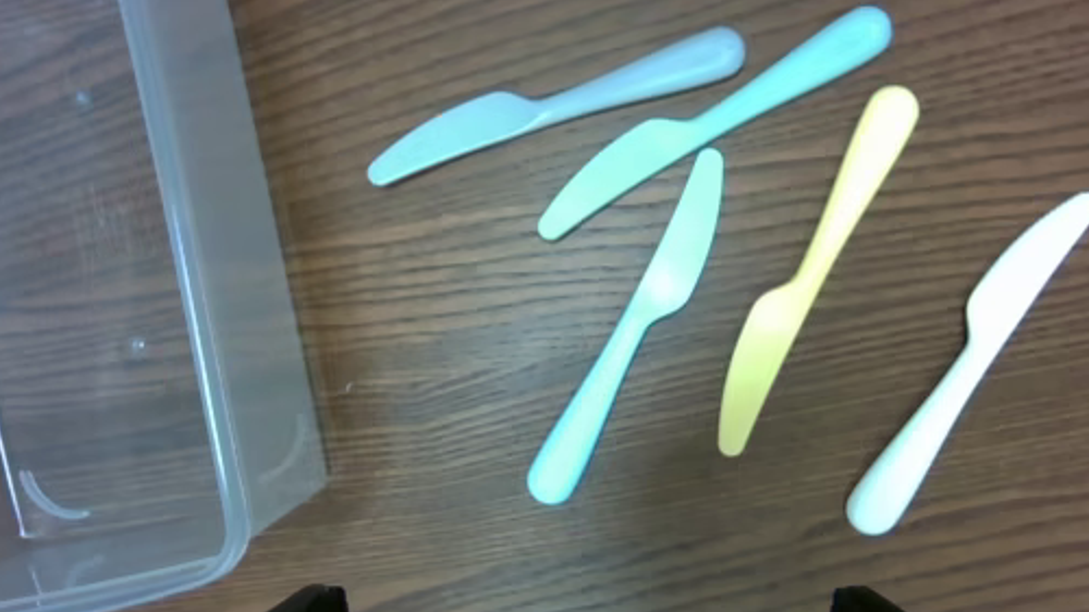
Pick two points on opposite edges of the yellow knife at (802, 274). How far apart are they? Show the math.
Real size ~ 16.8 cm
Edge pixels: (719, 434), (901, 87)
Size in the image = sqrt((901 - 719)**2 + (434 - 87)**2) = 392 px
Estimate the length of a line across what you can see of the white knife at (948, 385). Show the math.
Real size ~ 16.9 cm
Edge pixels: (855, 528), (1071, 198)
Size in the image = sqrt((1071 - 855)**2 + (528 - 198)**2) = 394 px
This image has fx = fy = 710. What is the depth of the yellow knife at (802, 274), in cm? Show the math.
Depth = focal length * real size / size in the image = 710 * 16.8 / 392 = 30.4 cm
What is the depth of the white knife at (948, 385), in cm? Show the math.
Depth = focal length * real size / size in the image = 710 * 16.9 / 394 = 30.5 cm
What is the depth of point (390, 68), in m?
0.322
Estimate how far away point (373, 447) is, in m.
0.331
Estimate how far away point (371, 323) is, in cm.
32.9
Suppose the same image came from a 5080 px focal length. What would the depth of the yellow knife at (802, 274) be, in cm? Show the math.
Depth = focal length * real size / size in the image = 5080 * 16.8 / 392 = 217.7 cm
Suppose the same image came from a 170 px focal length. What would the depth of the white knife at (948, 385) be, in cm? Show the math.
Depth = focal length * real size / size in the image = 170 * 16.9 / 394 = 7.3 cm
